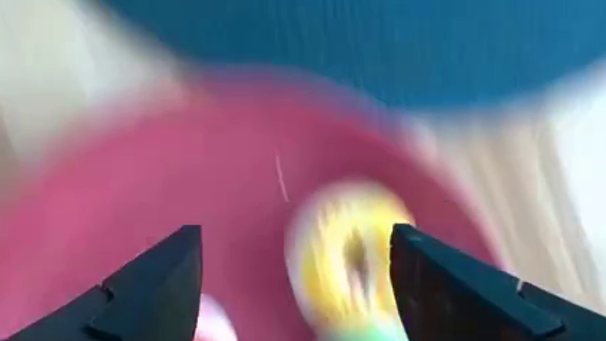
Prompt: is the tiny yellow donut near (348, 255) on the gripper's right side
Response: yes

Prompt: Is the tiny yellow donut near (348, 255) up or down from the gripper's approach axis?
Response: down

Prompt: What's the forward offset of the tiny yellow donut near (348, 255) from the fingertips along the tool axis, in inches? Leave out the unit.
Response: 1.6

